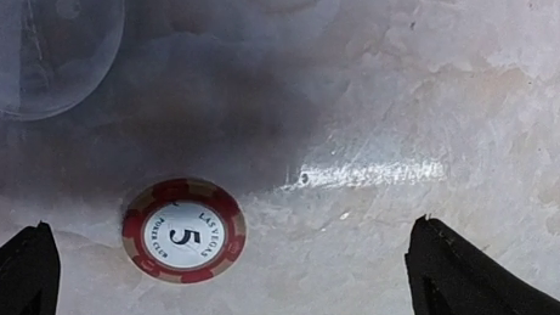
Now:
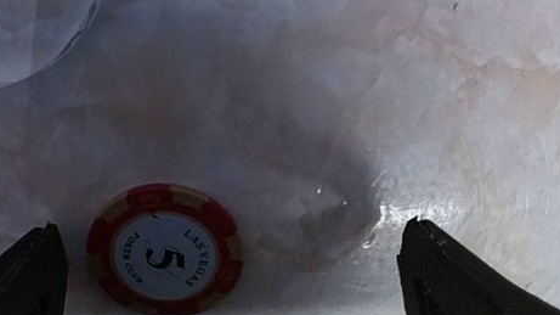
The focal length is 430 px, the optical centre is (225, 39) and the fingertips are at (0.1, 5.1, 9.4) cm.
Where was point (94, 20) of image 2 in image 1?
[117, 54]
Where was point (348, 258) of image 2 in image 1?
[328, 228]
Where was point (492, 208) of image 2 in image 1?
[448, 185]
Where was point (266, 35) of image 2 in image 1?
[256, 60]
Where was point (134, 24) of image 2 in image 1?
[150, 57]
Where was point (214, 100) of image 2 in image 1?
[217, 112]
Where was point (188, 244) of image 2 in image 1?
[202, 224]
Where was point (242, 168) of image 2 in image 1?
[242, 164]
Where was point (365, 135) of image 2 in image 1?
[338, 133]
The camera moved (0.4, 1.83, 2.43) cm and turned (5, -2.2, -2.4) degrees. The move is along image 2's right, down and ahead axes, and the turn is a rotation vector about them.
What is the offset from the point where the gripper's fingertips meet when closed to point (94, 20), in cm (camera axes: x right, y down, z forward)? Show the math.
Same point in image 1: (117, 54)
Lens distortion: small
Corrected for the turn = (117, 54) rotated by (-5, 2.2, 2.4) degrees = (132, 87)
Parallax in y = 87 - 20 = 67 px
Pixels from centre = 87 - 39 = 48 px
Depth = (focal length * move down - pixels from centre * move ahead) / parallax = (430 * 1.83 - 48 * 2.43) / 67 = (786.9 - 116.64) / 67 = 670.26 / 67 = 10.0 cm
Right of the camera ~ -3.2 cm
Down from the camera ~ -0.5 cm
Offset = (right, down, depth) - fingertips = (-3.2, -0.5, 10.0) - (0.1, 5.1, 9.4) = (-3.3, -5.6, 0.6) cm
Between the fingers? no
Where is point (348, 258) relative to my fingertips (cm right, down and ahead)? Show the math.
Same point in image 1: (328, 228)
Lens distortion: too large to triangulate
Depth by eye ~ 10.5 cm
Right of the camera ~ 3.4 cm
Down from the camera ~ 6.0 cm
Offset = (right, down, depth) - fingertips = (3.4, 6.0, 10.5) - (0.1, 5.1, 9.4) = (3.3, 0.9, 1.1) cm
Between the fingers? maybe
